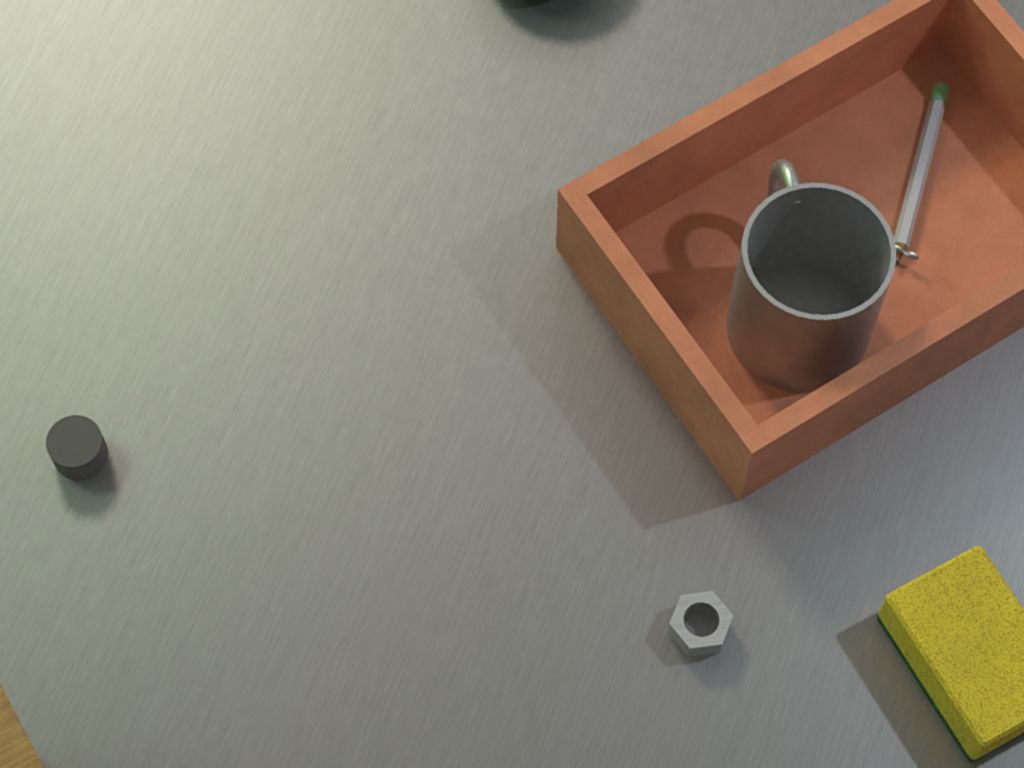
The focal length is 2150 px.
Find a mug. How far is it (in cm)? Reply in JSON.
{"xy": [810, 273], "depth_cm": 132.6}
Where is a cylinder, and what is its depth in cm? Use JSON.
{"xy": [77, 447], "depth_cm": 126.4}
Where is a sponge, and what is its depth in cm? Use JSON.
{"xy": [963, 649], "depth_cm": 119.6}
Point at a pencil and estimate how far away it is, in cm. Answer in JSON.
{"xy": [920, 168], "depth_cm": 135.0}
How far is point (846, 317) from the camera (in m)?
1.208
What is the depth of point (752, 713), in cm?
122.1
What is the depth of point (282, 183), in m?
1.361
